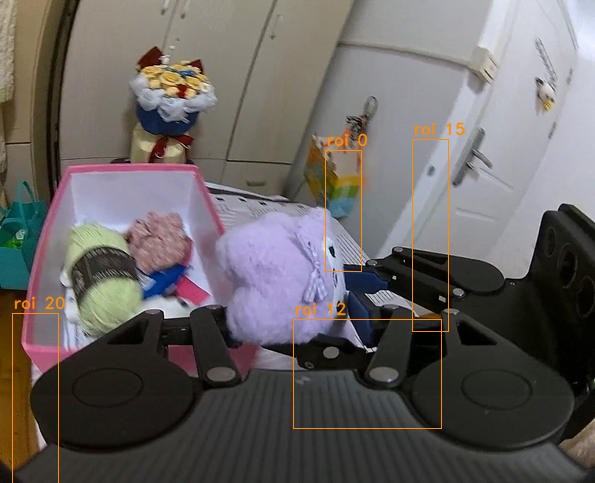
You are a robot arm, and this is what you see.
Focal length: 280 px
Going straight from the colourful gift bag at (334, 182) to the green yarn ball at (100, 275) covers 78.9cm.
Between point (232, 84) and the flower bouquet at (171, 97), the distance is 39.0cm.
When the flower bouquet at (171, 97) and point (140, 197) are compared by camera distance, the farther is the flower bouquet at (171, 97).
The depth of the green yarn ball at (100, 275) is 20.4cm.
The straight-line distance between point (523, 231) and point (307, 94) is 137.9cm.
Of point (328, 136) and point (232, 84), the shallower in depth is point (232, 84).
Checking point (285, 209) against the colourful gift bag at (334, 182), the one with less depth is point (285, 209).
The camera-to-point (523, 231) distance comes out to 119.7cm.
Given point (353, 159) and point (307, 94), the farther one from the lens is point (307, 94).
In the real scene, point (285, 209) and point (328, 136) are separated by 64.4cm, point to point.
